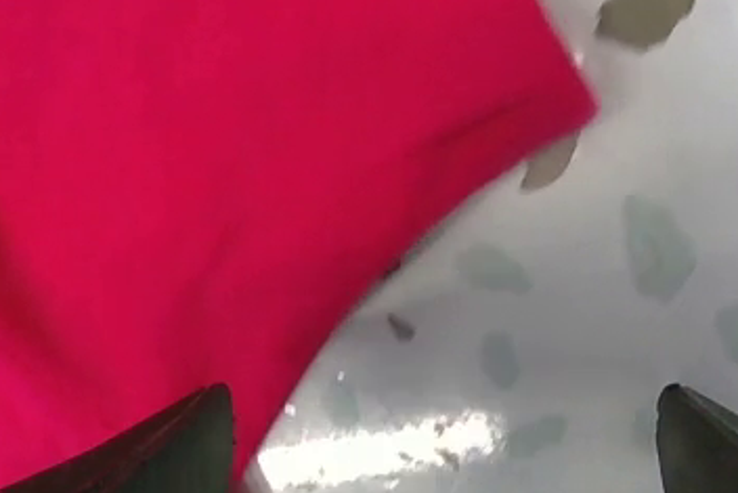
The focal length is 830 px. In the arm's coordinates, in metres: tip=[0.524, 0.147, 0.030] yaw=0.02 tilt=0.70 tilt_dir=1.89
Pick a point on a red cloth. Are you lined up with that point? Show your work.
Red cloth: pixel (133, 70)
Going straight down, the gripper lands at: (460, 386)
Offset right in the image ≈ -0.063 m
Offset up in the image ≈ 0.061 m
Image right, in the arm's axes = (cos(yaw), sin(yaw)) = (cos(0.02), sin(0.02)) = (1.000, 0.020)
Image up, in the arm's axes = (-sin(yaw), cos(yaw)) = (-0.020, 1.000)
Move = offset right × image right + offset up × image up = -0.063 × (1.000, 0.020) + 0.061 × (-0.020, 1.000) = (-0.064, 0.060) m
Target = tip + move = (0.524, 0.147) + (-0.064, 0.060) = (0.460, 0.207) m
Distance to move = √((-0.064)² + 0.060²) = 0.088 m
Lined up (within 0.02 m)? 0.088 ≥ 0.02, so no
